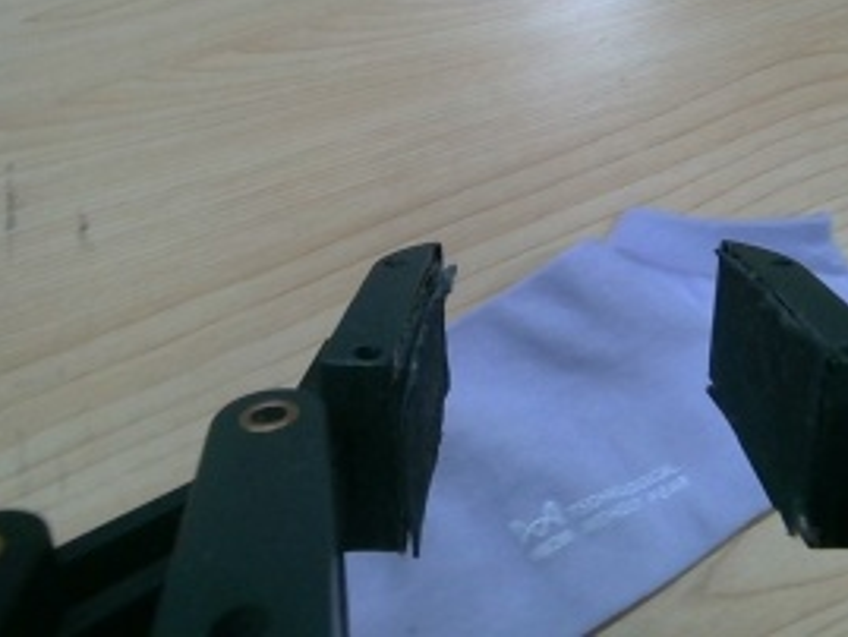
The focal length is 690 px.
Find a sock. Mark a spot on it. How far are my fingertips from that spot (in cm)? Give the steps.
Where the fingertips would meet: at (569, 304), depth ≈ 11.4 cm
Sock: at (597, 484), depth ≈ 16.4 cm
Forward = object depth − fingertip depth = 16.4 − 11.4 = 5.0 cm
Right of the fingertips ≈ 1.1 cm
Down from the fingertips ≈ 4.6 cm
Straight-line distance = √(forward² + right² + down²) = √(5.0² + 1.1² + 4.6²) = 6.9 cm
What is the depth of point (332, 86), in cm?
24.7
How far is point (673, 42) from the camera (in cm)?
26.2
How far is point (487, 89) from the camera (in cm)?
24.6
